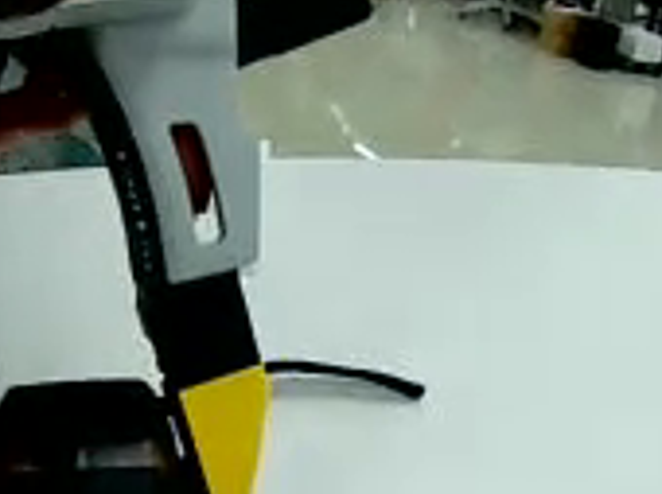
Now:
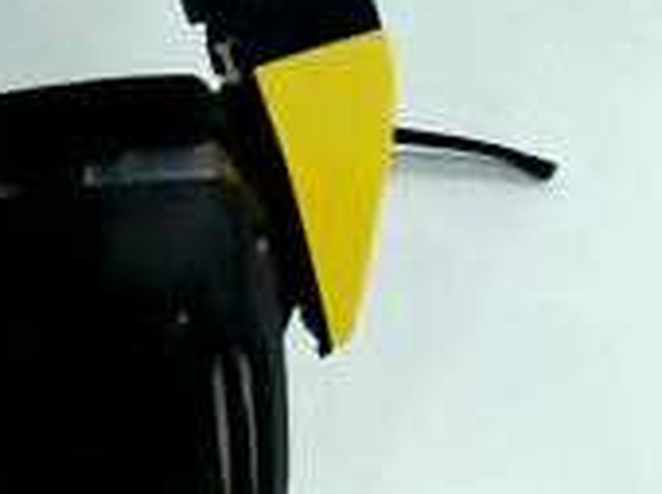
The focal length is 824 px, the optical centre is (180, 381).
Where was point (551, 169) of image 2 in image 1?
[422, 391]
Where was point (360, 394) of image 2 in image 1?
out of view
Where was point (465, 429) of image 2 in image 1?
out of view
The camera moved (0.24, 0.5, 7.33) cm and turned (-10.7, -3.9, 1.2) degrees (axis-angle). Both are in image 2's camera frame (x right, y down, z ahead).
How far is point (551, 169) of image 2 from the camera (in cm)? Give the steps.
In image 1: (422, 391)
Lens distortion: too large to triangulate
Estimated depth ≈ 23.3 cm
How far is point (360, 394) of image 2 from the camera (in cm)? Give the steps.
In image 1: out of view, so can't triangulate
Estimated depth ≈ 18.0 cm
